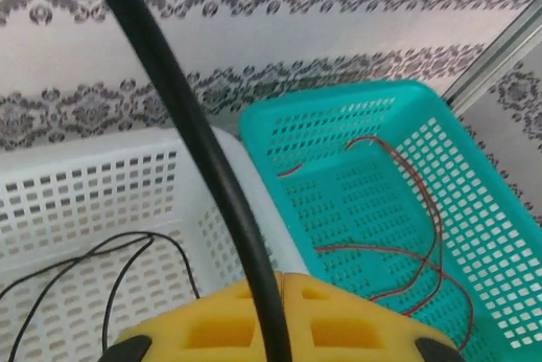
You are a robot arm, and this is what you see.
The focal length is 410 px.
Advance the TCP 0.08 meters along its approach direction: would it remain short of the white basket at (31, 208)? Yes or no?
=> Yes
Left/right offset of the white basket with respect to the end effector?
=> Left 0.185 meters
